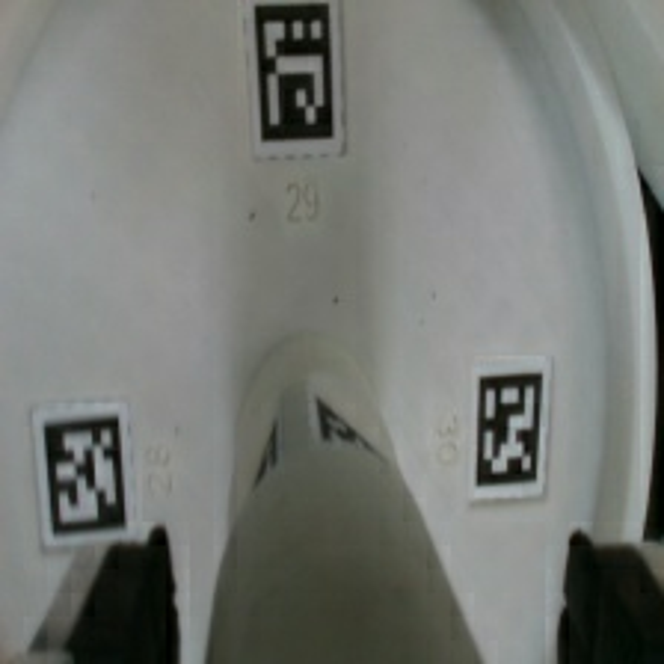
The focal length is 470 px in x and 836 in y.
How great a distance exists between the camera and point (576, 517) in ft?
0.488

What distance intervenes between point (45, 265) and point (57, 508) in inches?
1.49

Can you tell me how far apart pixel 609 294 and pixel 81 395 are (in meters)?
0.149

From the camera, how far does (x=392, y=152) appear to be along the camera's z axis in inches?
5.18

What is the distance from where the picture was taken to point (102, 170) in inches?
4.76

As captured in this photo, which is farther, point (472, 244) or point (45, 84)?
point (472, 244)

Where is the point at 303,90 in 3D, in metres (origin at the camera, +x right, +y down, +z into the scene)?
(-0.009, -0.036, 0.127)

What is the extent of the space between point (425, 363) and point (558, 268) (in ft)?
0.140

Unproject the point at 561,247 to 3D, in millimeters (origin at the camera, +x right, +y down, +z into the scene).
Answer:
(66, -13, 138)

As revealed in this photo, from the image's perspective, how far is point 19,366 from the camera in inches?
4.81

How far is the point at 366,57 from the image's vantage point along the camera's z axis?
0.128 meters

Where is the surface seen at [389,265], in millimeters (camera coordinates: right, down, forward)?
(15, -10, 135)

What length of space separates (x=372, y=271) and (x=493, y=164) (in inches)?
1.54

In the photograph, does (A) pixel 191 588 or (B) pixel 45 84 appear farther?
(A) pixel 191 588

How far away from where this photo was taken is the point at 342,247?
5.22 inches

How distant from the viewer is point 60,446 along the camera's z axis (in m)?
0.127

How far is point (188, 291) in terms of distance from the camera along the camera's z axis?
0.419 ft

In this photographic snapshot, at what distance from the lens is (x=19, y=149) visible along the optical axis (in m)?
0.116

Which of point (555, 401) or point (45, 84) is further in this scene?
point (555, 401)

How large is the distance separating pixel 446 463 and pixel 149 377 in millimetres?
87

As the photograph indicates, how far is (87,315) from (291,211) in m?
0.056
